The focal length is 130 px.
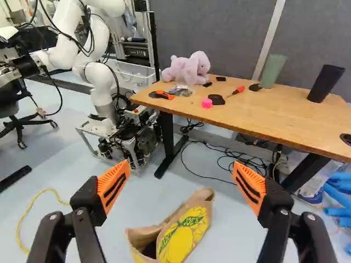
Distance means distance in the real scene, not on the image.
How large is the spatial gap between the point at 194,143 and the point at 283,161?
0.812m

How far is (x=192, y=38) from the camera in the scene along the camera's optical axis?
93.4 cm

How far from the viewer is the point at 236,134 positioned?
4.265 feet

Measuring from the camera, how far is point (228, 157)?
4.272 ft

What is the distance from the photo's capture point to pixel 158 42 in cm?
106.6

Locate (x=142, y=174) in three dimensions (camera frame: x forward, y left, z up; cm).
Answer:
(114.7, 33.1, -33.0)

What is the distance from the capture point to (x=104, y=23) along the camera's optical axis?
2.389 feet

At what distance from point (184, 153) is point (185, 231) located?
2.366ft

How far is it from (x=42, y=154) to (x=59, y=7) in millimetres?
1407

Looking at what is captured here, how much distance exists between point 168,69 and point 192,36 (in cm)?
37.5

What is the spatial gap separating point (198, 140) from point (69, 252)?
1.305 meters

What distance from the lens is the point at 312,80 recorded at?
788mm

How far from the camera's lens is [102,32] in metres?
0.715

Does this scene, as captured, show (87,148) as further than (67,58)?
Yes

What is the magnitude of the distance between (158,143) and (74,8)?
1035mm

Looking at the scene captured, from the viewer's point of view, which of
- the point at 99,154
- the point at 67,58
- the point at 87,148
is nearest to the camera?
the point at 67,58

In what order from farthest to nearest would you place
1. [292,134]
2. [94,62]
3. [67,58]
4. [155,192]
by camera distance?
[155,192]
[94,62]
[67,58]
[292,134]

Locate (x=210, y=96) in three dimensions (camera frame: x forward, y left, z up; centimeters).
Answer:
(65.9, -15.4, 20.2)

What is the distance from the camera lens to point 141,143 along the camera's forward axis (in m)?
1.006

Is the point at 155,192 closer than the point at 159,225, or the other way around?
the point at 159,225

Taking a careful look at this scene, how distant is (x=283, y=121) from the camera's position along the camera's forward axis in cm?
52.6

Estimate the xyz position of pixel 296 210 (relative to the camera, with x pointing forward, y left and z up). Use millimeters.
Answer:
(919, -830, -527)

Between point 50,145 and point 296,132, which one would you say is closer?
point 296,132
